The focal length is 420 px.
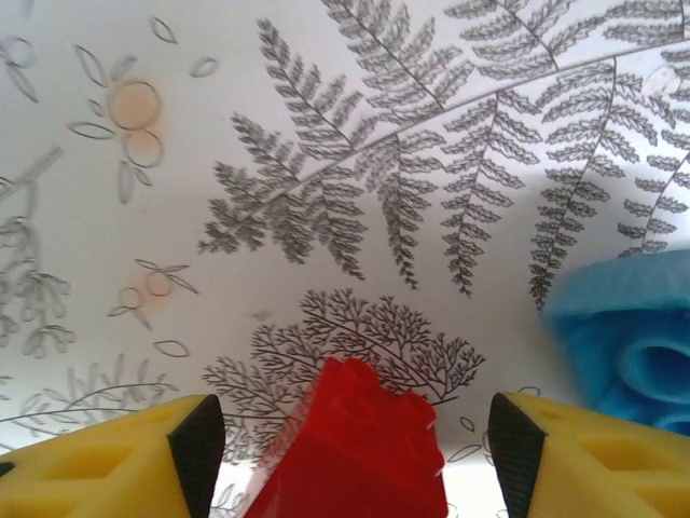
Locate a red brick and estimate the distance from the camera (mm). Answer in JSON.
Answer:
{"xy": [356, 463], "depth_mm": 75}

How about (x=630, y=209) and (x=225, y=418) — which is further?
(x=225, y=418)

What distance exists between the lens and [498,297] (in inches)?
3.90

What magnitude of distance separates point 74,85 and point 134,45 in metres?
0.018

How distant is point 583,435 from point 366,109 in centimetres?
7.6

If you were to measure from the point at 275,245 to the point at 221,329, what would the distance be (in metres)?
0.027

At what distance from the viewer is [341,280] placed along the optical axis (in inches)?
4.02

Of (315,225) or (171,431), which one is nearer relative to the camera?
(171,431)

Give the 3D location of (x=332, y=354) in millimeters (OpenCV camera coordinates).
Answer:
(-4, 24, 106)

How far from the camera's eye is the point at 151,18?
0.095m

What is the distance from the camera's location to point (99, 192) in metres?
0.104

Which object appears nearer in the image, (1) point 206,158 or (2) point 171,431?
(2) point 171,431

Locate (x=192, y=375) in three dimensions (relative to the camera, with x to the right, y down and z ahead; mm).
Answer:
(-42, 31, 111)

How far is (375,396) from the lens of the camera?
0.308ft

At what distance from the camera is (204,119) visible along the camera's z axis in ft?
0.321

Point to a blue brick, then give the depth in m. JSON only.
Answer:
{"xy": [631, 345], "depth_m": 0.089}

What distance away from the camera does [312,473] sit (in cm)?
7.6

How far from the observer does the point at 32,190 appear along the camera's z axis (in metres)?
0.105

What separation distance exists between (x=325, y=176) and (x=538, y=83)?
0.165 ft
